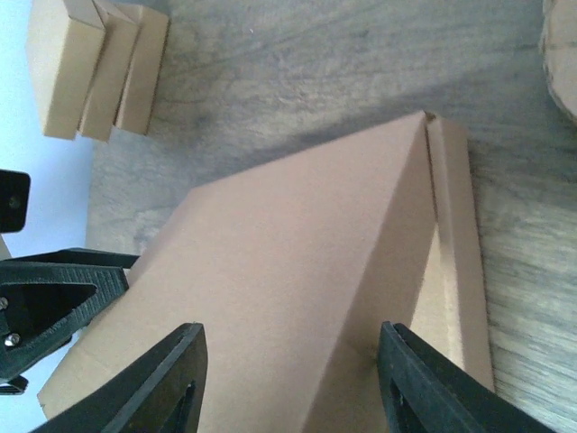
In the camera picture, the jaws need to travel toward the paper box seen at column 331, row 241 by going up.
In the pointing direction, the distance still to close between the jaws and the paper box seen at column 331, row 241 is 4 cm.
